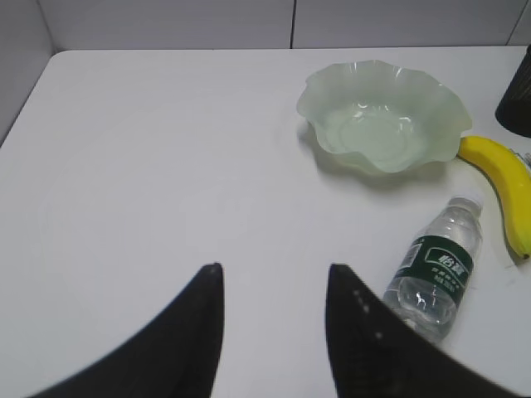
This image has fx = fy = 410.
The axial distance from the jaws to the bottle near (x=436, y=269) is 19.5 centimeters.
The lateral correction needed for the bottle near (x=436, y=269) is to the right.
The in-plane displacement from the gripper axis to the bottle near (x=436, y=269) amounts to 13.8 centimeters to the right and 11.3 centimeters down.
